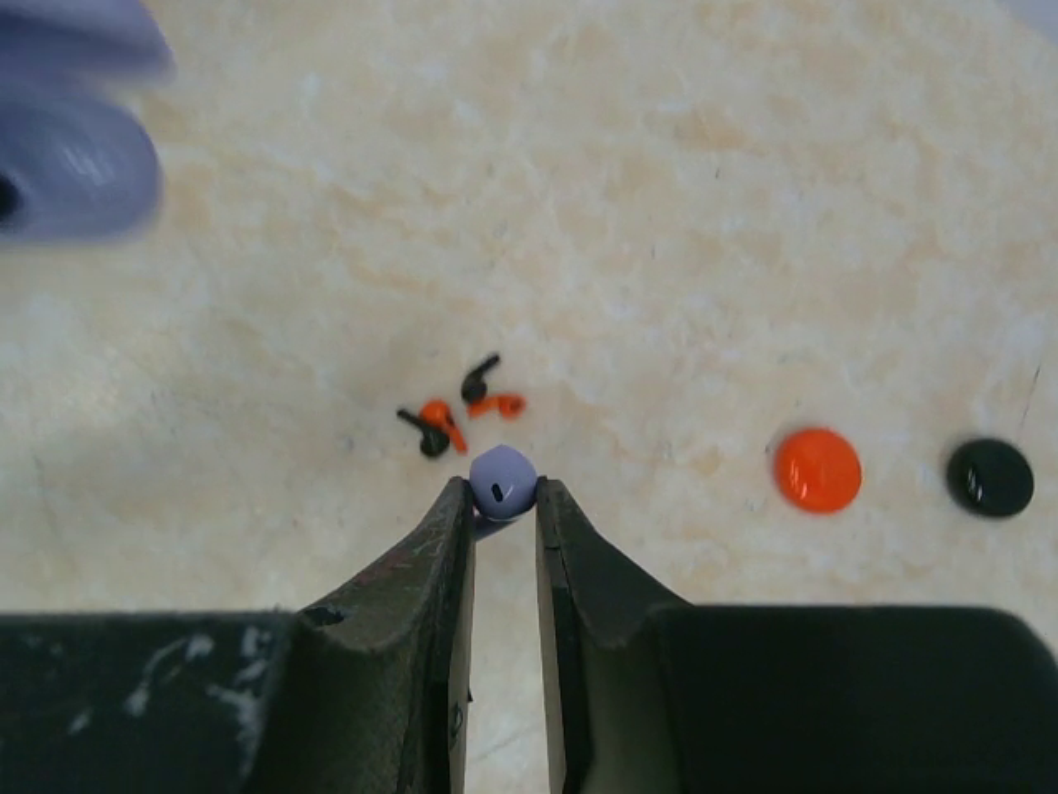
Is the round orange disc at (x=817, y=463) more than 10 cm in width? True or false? false
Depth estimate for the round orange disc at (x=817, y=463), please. 35.5 cm
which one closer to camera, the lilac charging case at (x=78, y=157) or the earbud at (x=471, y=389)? the lilac charging case
